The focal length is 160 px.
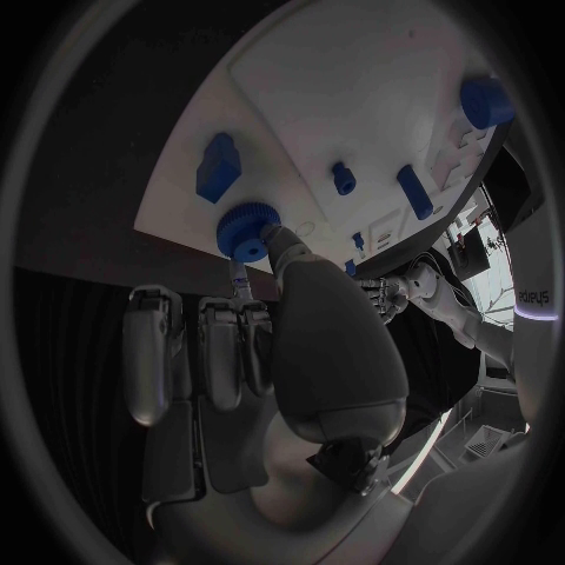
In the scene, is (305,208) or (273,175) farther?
(305,208)

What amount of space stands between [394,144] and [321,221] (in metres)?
0.099

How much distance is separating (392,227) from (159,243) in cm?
31.3

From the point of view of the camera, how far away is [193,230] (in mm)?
122

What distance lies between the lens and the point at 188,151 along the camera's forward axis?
6.8cm

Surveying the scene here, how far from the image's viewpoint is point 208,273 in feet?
0.654

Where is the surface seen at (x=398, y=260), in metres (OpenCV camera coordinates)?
(0.453, -0.065, 0.492)

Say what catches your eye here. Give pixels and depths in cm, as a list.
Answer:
- blue block (217, 165): 5.8 cm

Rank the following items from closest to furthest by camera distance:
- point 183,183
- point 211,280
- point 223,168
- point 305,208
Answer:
point 223,168, point 183,183, point 305,208, point 211,280

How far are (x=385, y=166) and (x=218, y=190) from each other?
0.121 meters

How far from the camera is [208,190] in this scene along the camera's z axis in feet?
0.216

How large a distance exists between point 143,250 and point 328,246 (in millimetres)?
234

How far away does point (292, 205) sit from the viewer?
0.132 metres

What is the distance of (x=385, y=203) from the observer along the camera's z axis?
16.0 cm

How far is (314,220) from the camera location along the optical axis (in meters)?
0.161

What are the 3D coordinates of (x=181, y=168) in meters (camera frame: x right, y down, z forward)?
(-0.058, -0.055, 0.075)

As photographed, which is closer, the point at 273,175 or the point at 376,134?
the point at 376,134

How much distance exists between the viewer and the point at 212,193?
6.8 centimetres
